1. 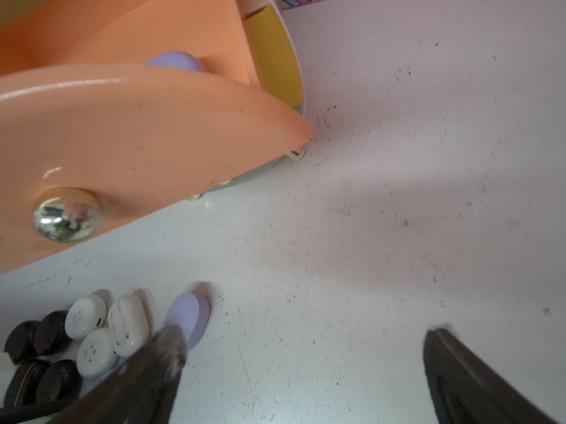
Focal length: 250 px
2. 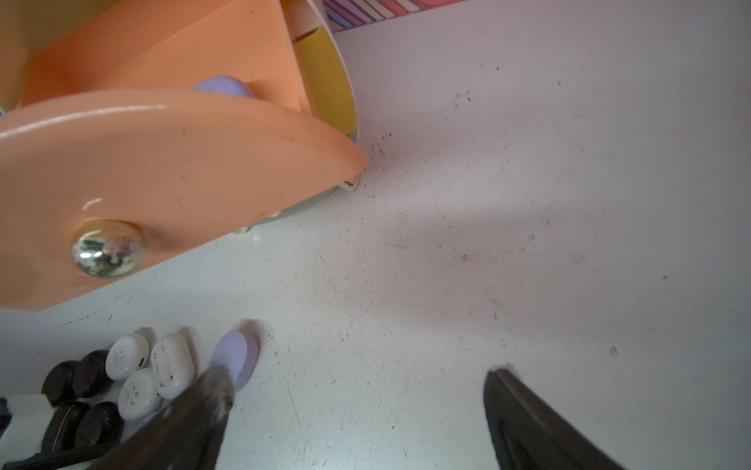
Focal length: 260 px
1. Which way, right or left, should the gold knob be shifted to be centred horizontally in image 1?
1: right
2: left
1
